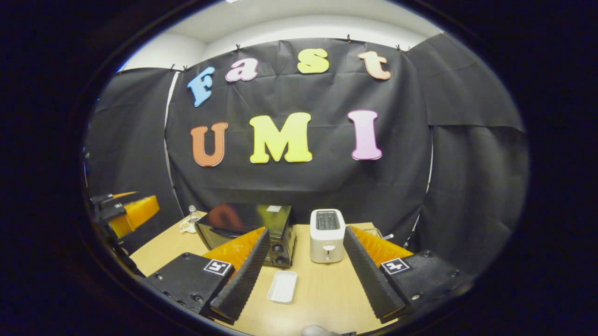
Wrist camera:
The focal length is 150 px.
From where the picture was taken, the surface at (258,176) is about 0.832 meters away.
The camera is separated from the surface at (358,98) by 0.697 meters.
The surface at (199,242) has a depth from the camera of 0.529 meters.
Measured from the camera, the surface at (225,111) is 0.795 meters away.
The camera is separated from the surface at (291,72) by 0.723 meters.
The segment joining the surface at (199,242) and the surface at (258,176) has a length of 0.540 meters.
